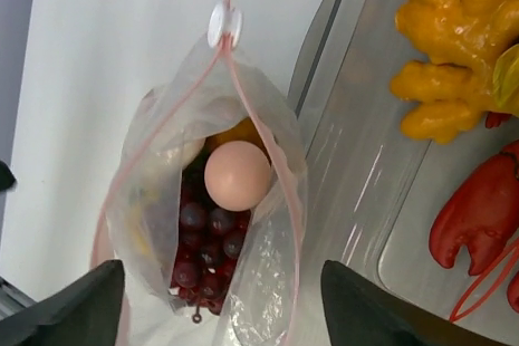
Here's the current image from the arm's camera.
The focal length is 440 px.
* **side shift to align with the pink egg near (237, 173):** 0.9cm to the right.
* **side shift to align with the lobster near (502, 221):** 17.7cm to the right.
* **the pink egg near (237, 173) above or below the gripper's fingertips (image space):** Above.
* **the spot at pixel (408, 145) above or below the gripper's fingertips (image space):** Above.
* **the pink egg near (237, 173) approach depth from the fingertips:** 13.1cm.
